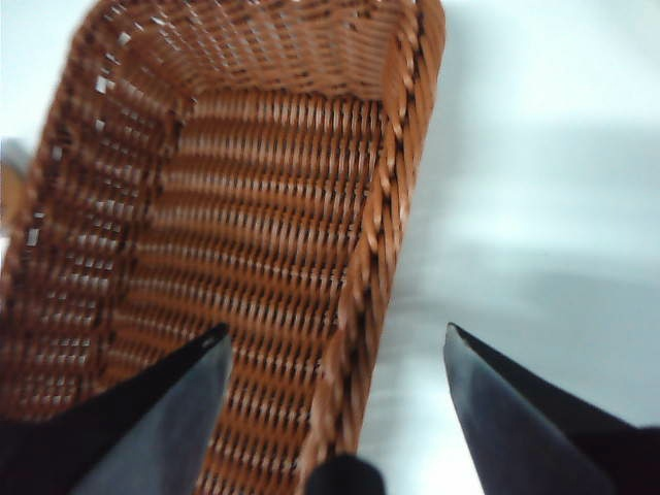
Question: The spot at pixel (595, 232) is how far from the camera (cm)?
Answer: about 20.6 cm

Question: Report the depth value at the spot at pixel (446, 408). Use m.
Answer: about 0.215 m

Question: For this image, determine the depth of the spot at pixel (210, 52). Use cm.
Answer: about 25.6 cm

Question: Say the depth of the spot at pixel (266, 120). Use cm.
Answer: about 26.4 cm

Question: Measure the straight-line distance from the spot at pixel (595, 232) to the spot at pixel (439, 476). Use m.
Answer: about 0.130 m

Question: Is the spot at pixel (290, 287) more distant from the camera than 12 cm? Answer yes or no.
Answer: yes

